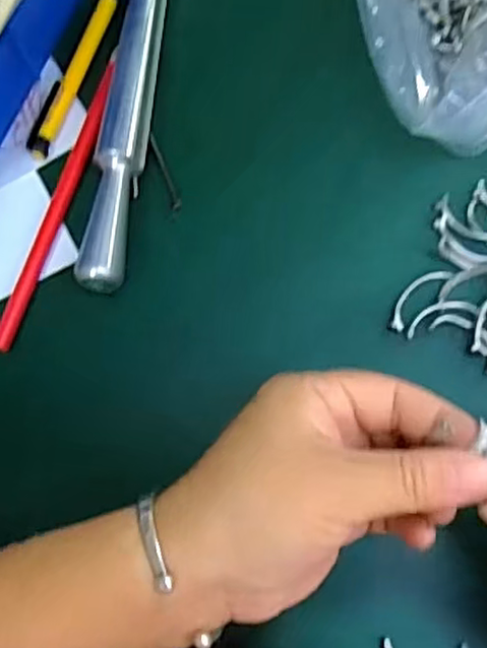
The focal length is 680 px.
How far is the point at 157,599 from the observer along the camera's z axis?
21.3 centimetres

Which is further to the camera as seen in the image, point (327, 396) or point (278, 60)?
point (278, 60)

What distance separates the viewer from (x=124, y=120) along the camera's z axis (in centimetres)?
33.1

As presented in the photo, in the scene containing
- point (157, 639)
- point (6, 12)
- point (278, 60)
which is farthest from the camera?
point (278, 60)

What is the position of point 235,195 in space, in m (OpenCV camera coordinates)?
(-0.005, -0.063, 0.345)

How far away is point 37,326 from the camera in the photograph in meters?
0.332

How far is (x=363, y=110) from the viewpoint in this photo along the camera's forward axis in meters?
0.353

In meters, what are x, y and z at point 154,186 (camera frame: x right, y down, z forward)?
(-0.044, -0.067, 0.340)

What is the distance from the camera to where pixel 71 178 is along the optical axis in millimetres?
341

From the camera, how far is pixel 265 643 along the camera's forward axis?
288 mm

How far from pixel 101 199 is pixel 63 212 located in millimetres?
29

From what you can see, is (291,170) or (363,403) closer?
(363,403)

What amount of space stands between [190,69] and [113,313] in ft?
0.422

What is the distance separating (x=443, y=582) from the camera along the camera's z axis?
0.992 ft

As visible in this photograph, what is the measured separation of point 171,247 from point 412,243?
0.376 ft

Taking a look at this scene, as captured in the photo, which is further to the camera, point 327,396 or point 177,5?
point 177,5

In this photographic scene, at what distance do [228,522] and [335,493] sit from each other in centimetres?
3.5

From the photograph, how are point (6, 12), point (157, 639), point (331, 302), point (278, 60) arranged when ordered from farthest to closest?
point (278, 60) → point (331, 302) → point (6, 12) → point (157, 639)

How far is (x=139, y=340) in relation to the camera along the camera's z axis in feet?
1.088

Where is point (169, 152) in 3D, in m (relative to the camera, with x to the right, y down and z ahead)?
(-0.037, -0.083, 0.343)

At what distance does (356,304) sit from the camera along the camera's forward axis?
0.326m

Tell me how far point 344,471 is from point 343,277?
0.137m

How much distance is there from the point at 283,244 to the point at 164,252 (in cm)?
5.8
